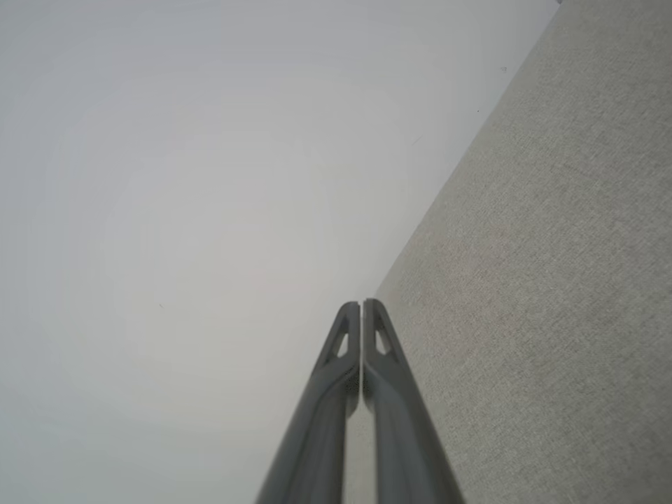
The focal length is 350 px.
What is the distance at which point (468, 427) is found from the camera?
21.1cm

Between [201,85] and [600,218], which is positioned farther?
[201,85]

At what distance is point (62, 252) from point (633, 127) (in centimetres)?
75.7

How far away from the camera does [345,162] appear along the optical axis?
57.6 centimetres

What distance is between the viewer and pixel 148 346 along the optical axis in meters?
0.704

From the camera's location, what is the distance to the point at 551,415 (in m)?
0.165

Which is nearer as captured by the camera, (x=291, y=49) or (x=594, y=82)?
(x=594, y=82)

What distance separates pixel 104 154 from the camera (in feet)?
1.734

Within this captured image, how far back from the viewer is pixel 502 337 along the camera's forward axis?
0.210 m

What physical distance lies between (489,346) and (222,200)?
1.631 feet

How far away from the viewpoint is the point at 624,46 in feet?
0.669

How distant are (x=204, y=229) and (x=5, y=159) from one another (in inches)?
11.21

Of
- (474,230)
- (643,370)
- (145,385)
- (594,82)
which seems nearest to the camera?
(643,370)

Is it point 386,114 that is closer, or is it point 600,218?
point 600,218

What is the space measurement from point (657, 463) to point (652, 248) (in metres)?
0.089

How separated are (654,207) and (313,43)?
1.549 ft

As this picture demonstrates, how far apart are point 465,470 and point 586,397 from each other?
0.090m

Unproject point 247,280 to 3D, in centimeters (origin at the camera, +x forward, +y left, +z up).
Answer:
(62.9, 15.9, -5.1)

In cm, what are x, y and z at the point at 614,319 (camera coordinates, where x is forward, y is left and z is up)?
(15.1, -13.0, -3.2)

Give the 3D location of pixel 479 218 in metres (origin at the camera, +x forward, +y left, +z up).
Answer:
(0.284, -0.121, 0.028)

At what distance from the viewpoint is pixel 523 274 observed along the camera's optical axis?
0.698 feet

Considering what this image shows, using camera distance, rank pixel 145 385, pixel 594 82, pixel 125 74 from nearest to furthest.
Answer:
pixel 594 82
pixel 125 74
pixel 145 385

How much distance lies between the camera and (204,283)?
0.629 metres
